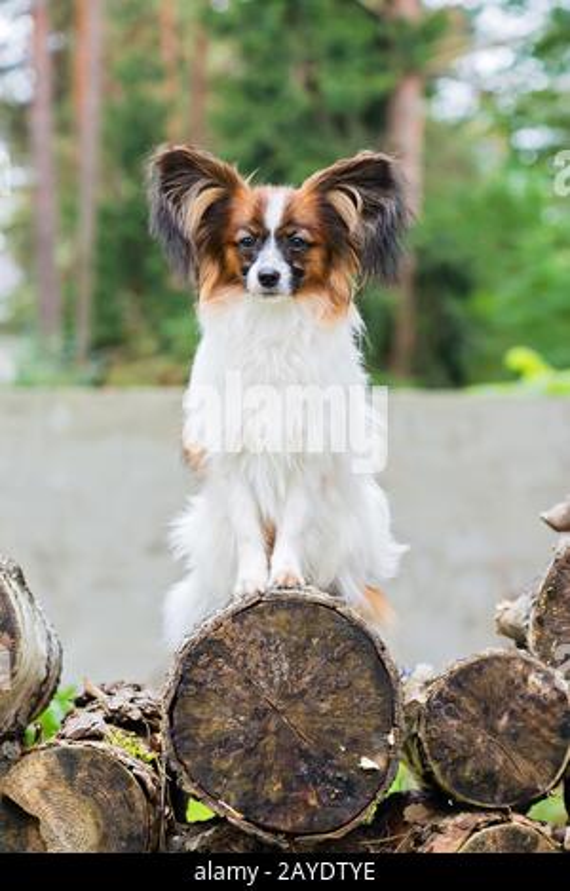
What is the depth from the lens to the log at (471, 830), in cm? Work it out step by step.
Edges: (406, 832), (561, 832)
True size across the view: about 36.6 cm
Size in the image = 561 - 406 = 155 px
Focal length: about 1330 px
Distance from the camera = focal length * true size / size in the image = 1330 * 36.6 / 155 = 314.1 cm
